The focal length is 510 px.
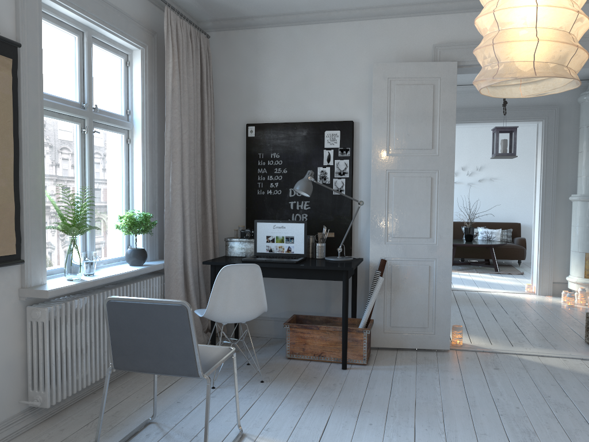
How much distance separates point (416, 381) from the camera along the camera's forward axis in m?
3.49

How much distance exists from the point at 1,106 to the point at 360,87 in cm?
276

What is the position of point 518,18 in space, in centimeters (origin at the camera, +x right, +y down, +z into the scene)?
(66, -63, 151)

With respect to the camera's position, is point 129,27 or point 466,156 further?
point 466,156

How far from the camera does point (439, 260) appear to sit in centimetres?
415

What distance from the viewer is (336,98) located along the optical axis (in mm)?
4372

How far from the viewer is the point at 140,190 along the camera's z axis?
3.87m

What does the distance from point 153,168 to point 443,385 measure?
2659mm

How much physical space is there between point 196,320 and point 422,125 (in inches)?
94.5

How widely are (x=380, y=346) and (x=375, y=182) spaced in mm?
1352

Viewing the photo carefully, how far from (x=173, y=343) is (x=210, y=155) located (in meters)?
2.52

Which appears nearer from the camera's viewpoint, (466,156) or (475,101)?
(475,101)

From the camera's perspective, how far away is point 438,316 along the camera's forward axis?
418cm

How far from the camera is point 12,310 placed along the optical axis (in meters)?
2.66

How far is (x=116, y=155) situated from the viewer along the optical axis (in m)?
3.75

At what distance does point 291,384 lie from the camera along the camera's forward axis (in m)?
3.42

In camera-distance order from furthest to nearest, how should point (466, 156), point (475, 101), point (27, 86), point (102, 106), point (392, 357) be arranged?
1. point (466, 156)
2. point (475, 101)
3. point (392, 357)
4. point (102, 106)
5. point (27, 86)

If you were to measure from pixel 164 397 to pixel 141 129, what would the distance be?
196cm

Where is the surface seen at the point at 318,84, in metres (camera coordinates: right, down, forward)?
(0.21, -1.26, 4.40)

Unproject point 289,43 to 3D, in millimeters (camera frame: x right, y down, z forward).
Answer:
(-43, -1628, 4445)

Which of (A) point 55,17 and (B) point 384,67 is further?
(B) point 384,67

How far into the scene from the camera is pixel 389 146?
4144 mm

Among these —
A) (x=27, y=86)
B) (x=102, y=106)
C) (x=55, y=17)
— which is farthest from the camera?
(x=102, y=106)
